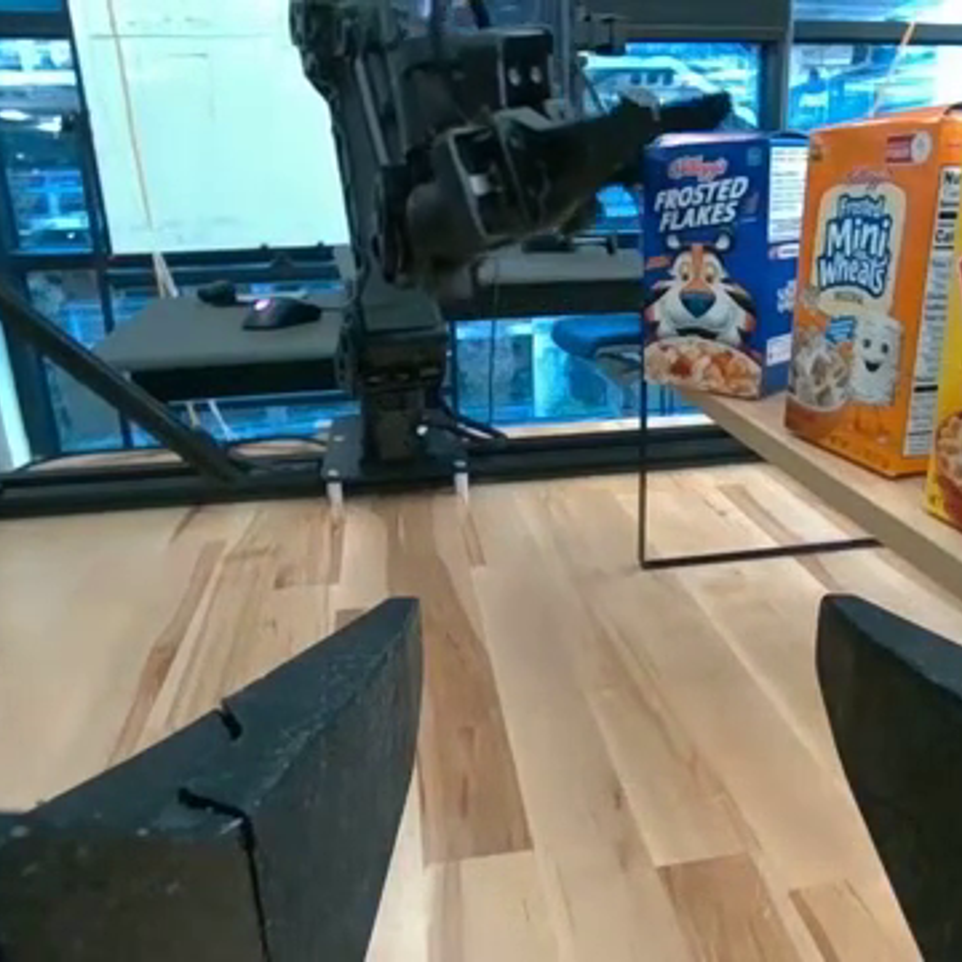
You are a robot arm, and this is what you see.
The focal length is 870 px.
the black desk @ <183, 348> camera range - 43.5 inches
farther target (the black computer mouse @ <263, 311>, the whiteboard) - The whiteboard
